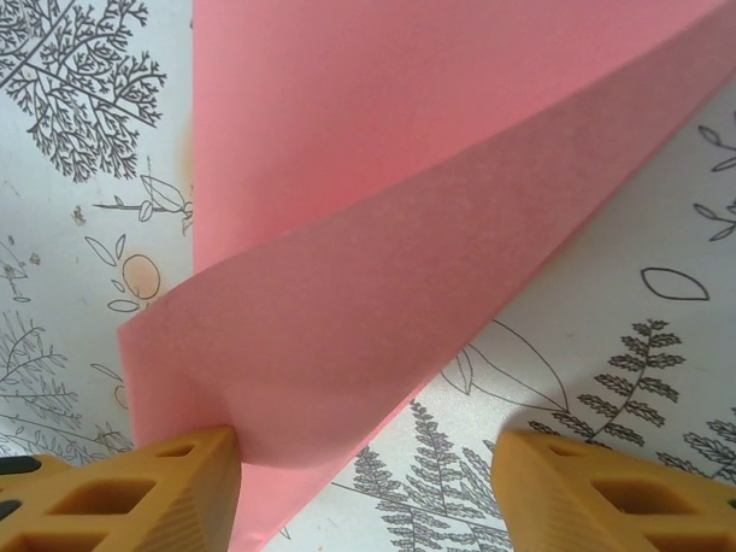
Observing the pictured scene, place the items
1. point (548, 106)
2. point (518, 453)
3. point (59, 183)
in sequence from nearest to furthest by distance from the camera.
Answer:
point (548, 106) < point (518, 453) < point (59, 183)

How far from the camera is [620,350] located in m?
0.075

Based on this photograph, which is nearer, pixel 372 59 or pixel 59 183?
pixel 372 59

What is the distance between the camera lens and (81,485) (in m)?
0.069

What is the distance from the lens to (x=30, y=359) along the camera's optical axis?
5.84 inches

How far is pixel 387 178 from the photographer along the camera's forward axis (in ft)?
0.250

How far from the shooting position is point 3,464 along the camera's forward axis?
0.125 meters

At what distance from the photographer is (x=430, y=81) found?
0.225ft

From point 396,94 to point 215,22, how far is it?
35 millimetres

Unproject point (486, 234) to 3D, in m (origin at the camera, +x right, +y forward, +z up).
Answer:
(0.018, 0.072, 0.006)

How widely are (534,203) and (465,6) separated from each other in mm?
29

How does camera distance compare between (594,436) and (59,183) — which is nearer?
(594,436)

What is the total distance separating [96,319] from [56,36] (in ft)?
0.225

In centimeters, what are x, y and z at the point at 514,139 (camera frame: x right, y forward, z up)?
(2.0, 6.5, 1.9)

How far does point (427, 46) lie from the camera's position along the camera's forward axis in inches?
2.65

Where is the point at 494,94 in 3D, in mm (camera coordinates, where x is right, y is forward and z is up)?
(18, 66, 25)

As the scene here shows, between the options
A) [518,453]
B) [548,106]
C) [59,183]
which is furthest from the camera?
[59,183]

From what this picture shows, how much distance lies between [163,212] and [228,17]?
0.045 m

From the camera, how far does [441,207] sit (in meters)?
0.072

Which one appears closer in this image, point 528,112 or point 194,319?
point 528,112

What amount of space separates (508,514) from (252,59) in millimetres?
96

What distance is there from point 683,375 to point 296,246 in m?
0.065

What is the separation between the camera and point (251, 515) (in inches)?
4.63
